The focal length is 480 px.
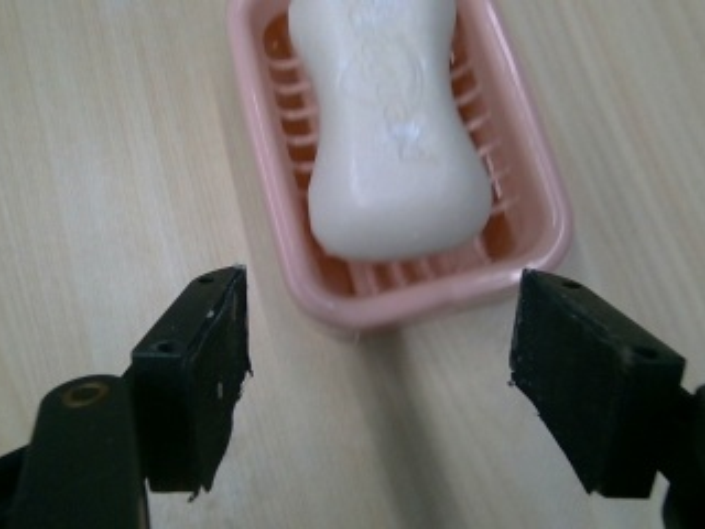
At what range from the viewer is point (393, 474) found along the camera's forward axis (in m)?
0.157

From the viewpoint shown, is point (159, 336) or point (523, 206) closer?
point (159, 336)

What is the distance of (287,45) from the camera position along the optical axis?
0.152 meters

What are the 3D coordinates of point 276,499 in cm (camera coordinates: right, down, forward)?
(-2.5, 7.6, 15.5)

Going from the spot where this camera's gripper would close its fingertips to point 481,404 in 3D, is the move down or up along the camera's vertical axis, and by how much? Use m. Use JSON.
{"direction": "down", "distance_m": 0.040}

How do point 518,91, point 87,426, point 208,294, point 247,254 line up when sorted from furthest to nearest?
point 247,254
point 518,91
point 208,294
point 87,426

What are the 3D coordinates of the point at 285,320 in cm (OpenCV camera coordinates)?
(-2.3, 1.9, 16.5)

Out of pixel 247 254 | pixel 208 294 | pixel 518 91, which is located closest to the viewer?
pixel 208 294

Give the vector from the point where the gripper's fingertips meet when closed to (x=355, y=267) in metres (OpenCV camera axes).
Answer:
(-0.004, -0.005, 0.036)

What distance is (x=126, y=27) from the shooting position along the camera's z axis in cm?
18.7

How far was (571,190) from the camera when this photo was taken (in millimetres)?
175

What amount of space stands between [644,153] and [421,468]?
13.8 cm

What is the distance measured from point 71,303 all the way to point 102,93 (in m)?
0.082

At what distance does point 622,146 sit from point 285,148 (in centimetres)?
12.4

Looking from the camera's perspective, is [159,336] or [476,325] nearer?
[159,336]

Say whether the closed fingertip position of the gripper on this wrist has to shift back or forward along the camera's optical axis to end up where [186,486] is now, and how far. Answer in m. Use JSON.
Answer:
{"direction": "back", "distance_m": 0.041}

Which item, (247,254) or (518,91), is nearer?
(518,91)

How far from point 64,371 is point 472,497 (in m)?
0.144

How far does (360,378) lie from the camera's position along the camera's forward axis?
16.2 centimetres

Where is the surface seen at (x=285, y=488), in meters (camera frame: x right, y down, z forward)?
(-0.022, 0.073, 0.155)

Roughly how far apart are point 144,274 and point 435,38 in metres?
0.123

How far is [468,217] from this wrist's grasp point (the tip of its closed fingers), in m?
0.036

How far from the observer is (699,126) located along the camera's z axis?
18.0 centimetres

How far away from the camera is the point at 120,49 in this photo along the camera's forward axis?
18.5 centimetres

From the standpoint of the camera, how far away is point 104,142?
0.177 meters

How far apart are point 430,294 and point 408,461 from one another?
0.198 feet

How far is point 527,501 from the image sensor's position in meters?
0.156
